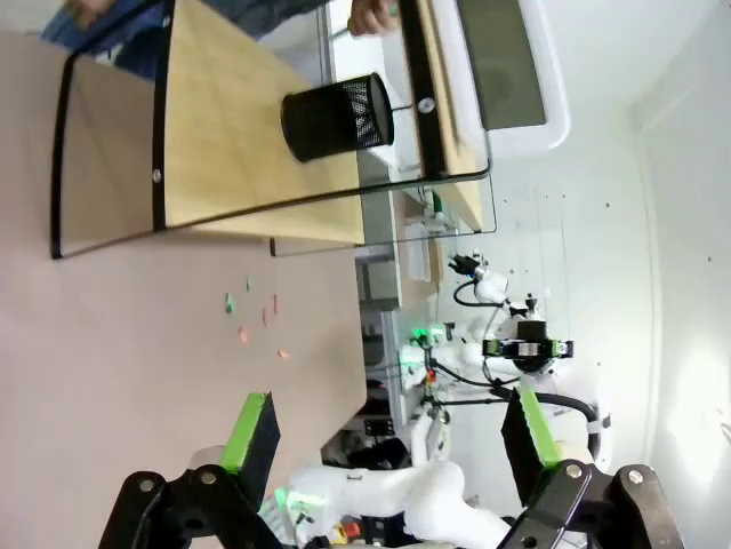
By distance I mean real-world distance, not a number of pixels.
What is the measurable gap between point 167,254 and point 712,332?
9.561ft

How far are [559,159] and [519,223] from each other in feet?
2.123

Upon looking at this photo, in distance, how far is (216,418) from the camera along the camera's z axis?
50.0 cm

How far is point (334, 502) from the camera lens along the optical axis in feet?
2.800

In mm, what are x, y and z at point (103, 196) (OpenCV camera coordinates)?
(-268, -86, 358)

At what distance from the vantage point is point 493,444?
11.357 ft

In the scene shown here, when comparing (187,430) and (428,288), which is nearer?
(187,430)

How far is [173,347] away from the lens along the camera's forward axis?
442 mm

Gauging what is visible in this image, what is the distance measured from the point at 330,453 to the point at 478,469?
162.2cm

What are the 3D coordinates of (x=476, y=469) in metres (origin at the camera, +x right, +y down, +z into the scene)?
(1.041, 1.777, 3.535)

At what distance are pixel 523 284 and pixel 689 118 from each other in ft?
6.232

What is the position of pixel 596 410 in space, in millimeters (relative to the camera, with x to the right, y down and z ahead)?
(456, 256, 705)

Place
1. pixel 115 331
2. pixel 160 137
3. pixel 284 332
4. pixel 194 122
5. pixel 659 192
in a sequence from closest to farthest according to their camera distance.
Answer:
pixel 160 137 → pixel 194 122 → pixel 115 331 → pixel 284 332 → pixel 659 192

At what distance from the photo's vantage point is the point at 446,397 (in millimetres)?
2615

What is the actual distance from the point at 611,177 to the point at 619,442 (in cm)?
228.8

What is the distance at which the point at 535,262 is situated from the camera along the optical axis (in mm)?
3246

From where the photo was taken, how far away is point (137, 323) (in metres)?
0.394

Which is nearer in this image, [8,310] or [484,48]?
[484,48]

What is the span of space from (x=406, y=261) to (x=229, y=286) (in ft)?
4.891

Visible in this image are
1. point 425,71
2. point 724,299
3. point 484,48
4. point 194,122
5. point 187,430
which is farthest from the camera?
point 724,299

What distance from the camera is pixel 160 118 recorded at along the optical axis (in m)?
0.245

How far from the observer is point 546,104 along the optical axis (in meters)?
0.215

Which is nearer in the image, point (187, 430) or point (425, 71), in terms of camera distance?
point (425, 71)
